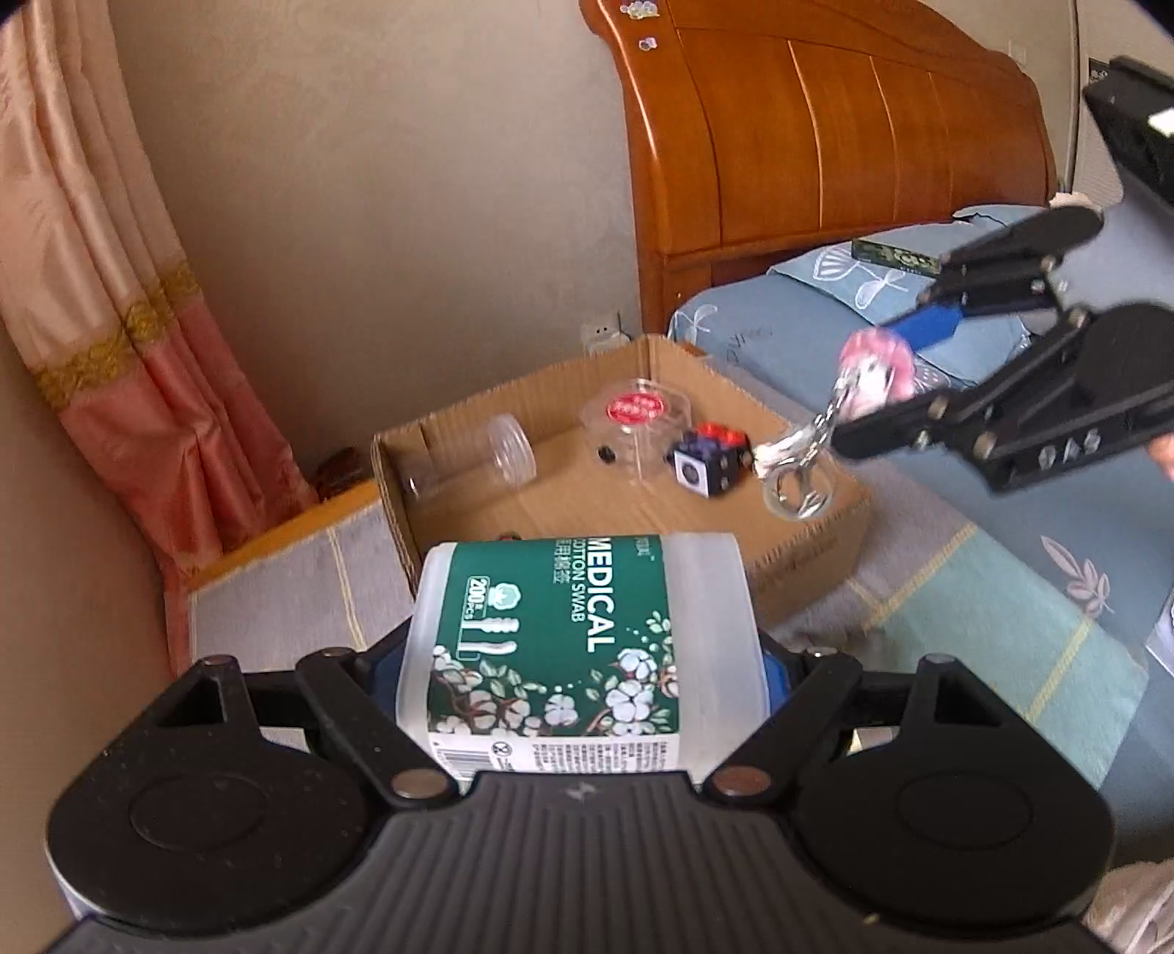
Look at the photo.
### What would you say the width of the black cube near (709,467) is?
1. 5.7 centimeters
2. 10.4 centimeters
1

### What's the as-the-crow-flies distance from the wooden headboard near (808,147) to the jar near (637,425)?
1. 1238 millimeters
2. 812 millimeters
2

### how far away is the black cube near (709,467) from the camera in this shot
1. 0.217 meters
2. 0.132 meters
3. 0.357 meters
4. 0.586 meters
3

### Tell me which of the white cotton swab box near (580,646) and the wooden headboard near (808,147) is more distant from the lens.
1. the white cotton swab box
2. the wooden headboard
2

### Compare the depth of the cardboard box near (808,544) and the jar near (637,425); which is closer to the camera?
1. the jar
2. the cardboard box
2

